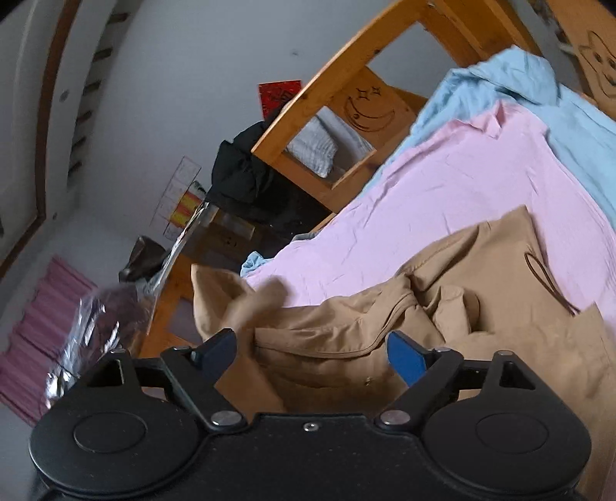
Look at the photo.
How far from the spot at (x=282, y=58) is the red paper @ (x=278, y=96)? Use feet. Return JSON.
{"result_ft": 1.0}

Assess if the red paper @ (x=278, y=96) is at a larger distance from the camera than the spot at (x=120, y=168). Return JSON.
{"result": false}

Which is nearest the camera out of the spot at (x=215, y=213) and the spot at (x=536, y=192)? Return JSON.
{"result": "spot at (x=536, y=192)"}

